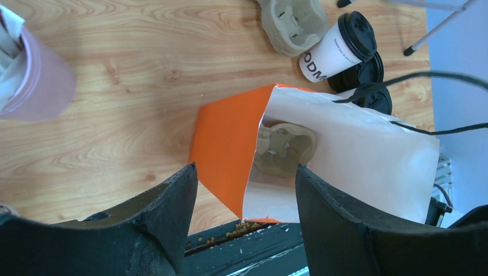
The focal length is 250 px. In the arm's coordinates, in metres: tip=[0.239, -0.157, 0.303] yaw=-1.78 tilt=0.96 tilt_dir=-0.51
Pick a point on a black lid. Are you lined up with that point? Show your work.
Black lid: pixel (359, 35)
Where the gripper would land if it went straight down: (177, 150)
Error right in the image ≈ 0.264 m
Error up in the image ≈ 0.190 m
Image right, in the arm's axes = (cos(yaw), sin(yaw)) = (cos(-1.78), sin(-1.78)) = (-0.208, -0.978)
Image up, in the arm's axes = (-sin(yaw), cos(yaw)) = (0.978, -0.208)
Move = error right × image right + error up × image up = 0.264 × (-0.208, -0.978) + 0.190 × (0.978, -0.208) = (0.131, -0.298) m
Goal = tip + move = (0.239, -0.157) + (0.131, -0.298) = (0.370, -0.455) m
Distance to move = √(0.131² + (-0.298)²) = 0.326 m
Lined up (within 0.02 m)? 0.326 ≥ 0.02, so no
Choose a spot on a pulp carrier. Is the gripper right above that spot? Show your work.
Pulp carrier: pixel (285, 150)
Where the gripper would land if it went straight down: (177, 150)
Error right in the image ≈ 0.148 m
Error up in the image ≈ 0.004 m
Image right, in the arm's axes = (cos(yaw), sin(yaw)) = (cos(-1.78), sin(-1.78)) = (-0.208, -0.978)
Image up, in the arm's axes = (-sin(yaw), cos(yaw)) = (0.978, -0.208)
Move = error right × image right + error up × image up = 0.148 × (-0.208, -0.978) + 0.004 × (0.978, -0.208) = (-0.027, -0.146) m
Goal = tip + move = (0.239, -0.157) + (-0.027, -0.146) = (0.212, -0.303) m
Distance to move = √((-0.027)² + (-0.146)²) = 0.148 m
Lined up (within 0.02 m)? 0.148 ≥ 0.02, so no
